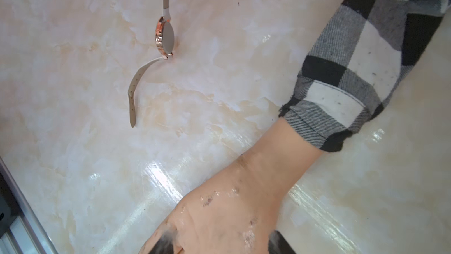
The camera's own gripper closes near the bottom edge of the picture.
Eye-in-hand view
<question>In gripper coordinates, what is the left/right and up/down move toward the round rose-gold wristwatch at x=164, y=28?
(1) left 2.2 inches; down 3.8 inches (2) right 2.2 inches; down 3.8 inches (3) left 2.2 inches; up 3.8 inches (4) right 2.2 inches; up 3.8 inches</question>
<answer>3</answer>
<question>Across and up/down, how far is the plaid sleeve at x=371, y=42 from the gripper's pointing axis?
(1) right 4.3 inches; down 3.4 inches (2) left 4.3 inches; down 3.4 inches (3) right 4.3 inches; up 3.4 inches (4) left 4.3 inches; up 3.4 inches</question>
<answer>3</answer>
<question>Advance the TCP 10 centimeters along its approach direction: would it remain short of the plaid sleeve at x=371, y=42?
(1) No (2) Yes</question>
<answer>1</answer>
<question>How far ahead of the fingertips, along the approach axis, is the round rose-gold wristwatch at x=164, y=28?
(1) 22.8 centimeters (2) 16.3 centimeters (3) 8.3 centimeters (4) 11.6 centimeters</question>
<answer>2</answer>
